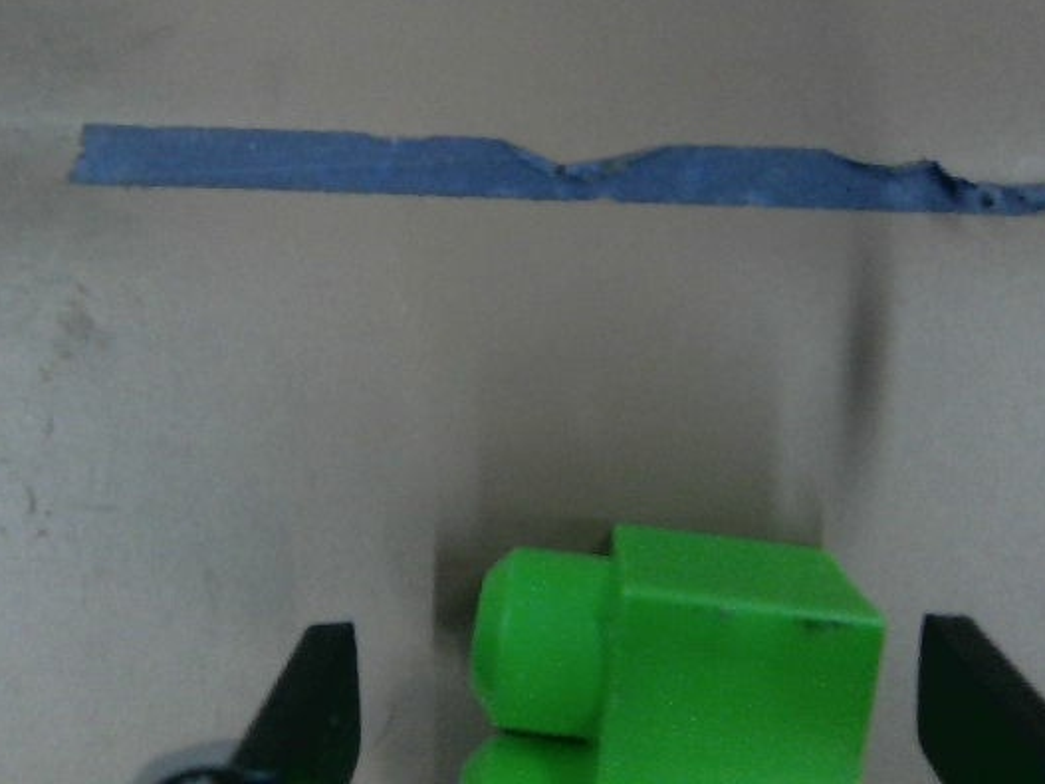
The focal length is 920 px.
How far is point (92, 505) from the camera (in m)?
0.162
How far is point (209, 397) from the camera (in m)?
0.161
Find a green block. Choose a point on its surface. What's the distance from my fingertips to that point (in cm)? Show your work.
Where the fingertips would meet: pixel (633, 640), depth ≈ 16.0 cm
Green block: pixel (687, 655), depth ≈ 13.0 cm
Forward = object depth − fingertip depth = 13.0 − 16.0 = -3.0 cm
Right of the fingertips ≈ 0.5 cm
Down from the fingertips ≈ -0.9 cm
Straight-line distance = √(forward² + right² + down²) = √((-3.0)² + 0.5² + (-0.9)²) = 3.2 cm
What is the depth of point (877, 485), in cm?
16.2
